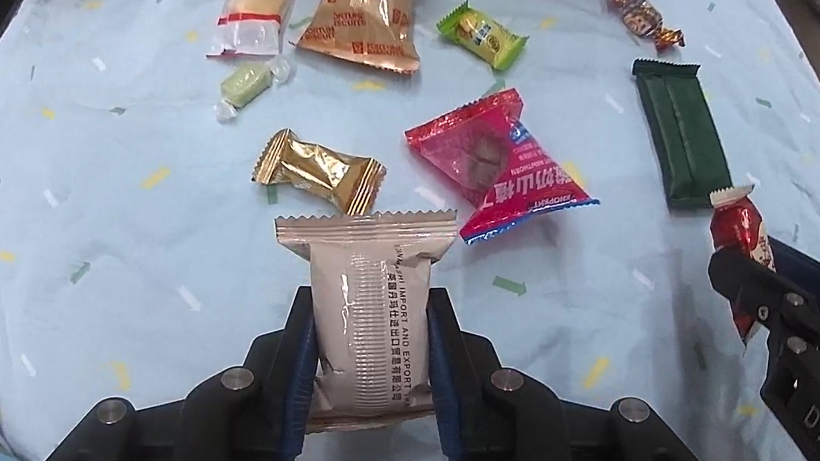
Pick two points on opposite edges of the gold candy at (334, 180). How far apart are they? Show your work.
Actual span ≈ 5.5 cm
Endpoints: (260, 155), (376, 195)
Apparent span = √((376 − 260)² + (195 − 155)²) = 123 px
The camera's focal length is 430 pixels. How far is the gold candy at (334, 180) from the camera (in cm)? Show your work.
Distance = focal length × actual span / apparent span = 430 × 5.5 / 123 = 19.2 cm
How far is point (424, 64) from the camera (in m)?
0.214
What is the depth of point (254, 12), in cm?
21.9
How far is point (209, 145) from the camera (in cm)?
20.1
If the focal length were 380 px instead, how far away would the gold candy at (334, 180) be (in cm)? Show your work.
Distance = focal length × actual span / apparent span = 380 × 5.5 / 123 = 17.0 cm
